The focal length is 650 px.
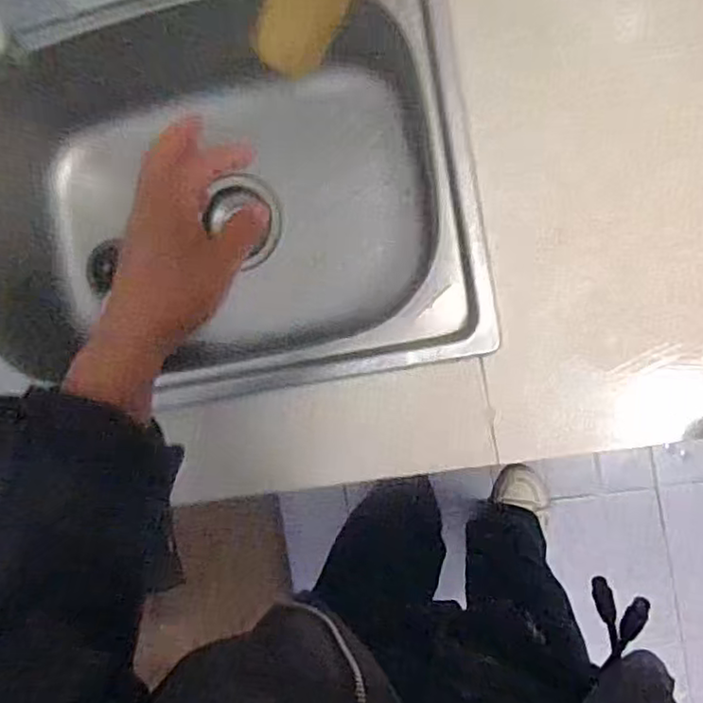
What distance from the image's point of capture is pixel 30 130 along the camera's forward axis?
2.325ft

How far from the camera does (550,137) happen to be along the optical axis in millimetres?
546

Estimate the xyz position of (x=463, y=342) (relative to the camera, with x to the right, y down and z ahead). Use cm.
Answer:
(9.4, -0.6, 54.2)

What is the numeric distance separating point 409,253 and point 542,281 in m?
0.21

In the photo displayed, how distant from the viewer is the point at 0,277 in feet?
2.26

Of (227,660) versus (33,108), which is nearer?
(227,660)

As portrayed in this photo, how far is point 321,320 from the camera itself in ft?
2.35

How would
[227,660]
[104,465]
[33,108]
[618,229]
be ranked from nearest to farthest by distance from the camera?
[227,660] < [104,465] < [618,229] < [33,108]

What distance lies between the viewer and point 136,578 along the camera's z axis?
0.35 metres

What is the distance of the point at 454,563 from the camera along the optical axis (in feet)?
3.49

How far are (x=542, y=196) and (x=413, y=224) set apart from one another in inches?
7.89

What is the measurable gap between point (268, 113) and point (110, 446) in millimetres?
486

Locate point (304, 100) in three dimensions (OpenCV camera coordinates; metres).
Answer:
(-0.051, -0.274, 0.722)

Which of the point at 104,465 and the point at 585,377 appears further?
the point at 585,377

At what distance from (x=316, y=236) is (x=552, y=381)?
319 mm

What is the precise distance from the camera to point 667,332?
1.708 ft

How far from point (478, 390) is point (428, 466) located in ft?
0.26

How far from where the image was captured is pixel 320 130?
72.4 cm

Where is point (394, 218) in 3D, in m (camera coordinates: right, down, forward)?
(0.048, -0.145, 0.719)

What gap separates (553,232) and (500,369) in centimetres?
12.0

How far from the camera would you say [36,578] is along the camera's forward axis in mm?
306

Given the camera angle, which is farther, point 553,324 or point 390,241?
point 390,241

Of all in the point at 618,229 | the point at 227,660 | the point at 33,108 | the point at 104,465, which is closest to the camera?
the point at 227,660
